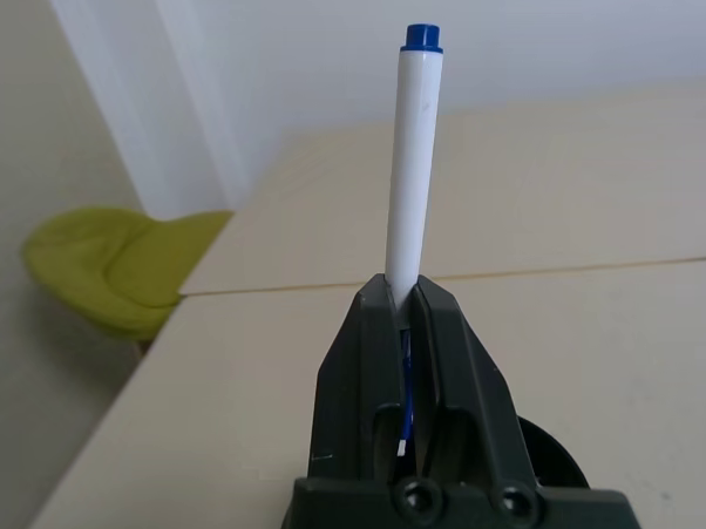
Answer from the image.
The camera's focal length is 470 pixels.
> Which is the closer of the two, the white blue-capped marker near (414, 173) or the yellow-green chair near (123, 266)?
The white blue-capped marker.
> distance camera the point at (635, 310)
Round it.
Approximately 37 centimetres.
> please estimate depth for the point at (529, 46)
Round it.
Approximately 77 centimetres.
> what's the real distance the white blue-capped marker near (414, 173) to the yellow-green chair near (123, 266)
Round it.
Approximately 74 centimetres.
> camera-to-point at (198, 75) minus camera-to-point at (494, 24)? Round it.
Approximately 14 centimetres.
